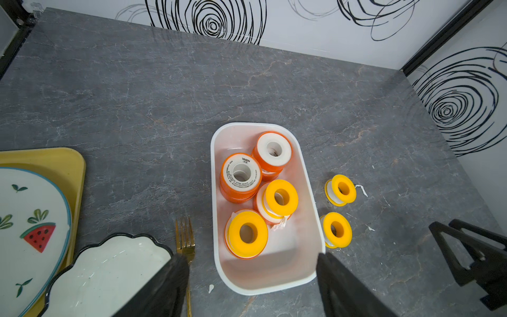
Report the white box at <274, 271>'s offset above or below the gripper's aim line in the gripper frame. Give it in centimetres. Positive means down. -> 19.3
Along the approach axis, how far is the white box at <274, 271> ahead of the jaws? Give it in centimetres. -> 11.8
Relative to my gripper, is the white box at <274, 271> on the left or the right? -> right
